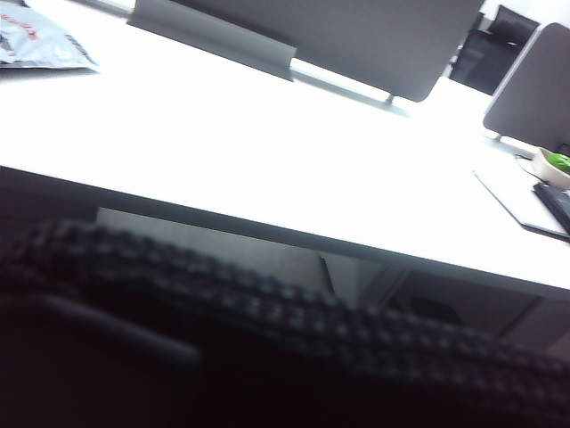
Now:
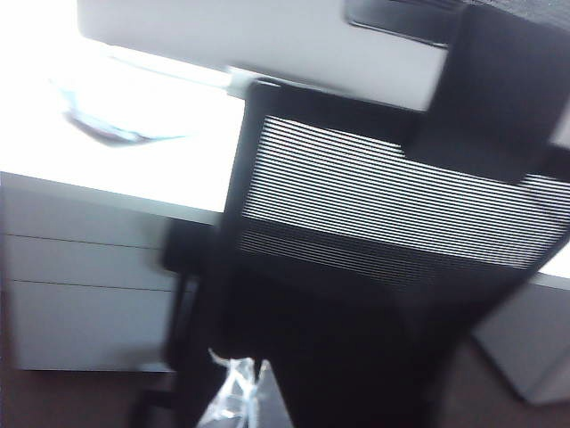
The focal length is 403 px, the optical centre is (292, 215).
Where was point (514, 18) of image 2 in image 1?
out of view
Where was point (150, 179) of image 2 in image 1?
[5, 138]
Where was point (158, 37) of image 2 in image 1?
out of view
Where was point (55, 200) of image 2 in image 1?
out of view
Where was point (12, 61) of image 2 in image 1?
out of view
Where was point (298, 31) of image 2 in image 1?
out of view
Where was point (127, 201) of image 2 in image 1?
out of view
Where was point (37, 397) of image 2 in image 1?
out of view
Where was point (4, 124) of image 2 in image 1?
out of view
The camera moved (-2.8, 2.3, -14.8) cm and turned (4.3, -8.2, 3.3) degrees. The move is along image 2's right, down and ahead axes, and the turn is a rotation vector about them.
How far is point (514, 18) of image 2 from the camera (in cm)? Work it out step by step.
Same point in image 1: out of view, so can't triangulate
Depth ~ 32.9 cm
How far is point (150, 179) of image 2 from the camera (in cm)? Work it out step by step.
Same point in image 1: (5, 138)
Lens distortion: small
Without the rotation = (5, 138) rotated by (-4.3, 8.2, -3.3) degrees = (84, 188)
Shift in x = 84 - 150 = -66 px
Pixels from centre = 84 - 292 = -208 px
Depth = (focal length * move right - pixels from centre * move ahead) / shift = (403 * (-2.8) - (-208) * (-14.8)) / (-66) = (-1128.4 - 3078.4) / (-66) = -4206.8 / (-66) = 63.7 cm
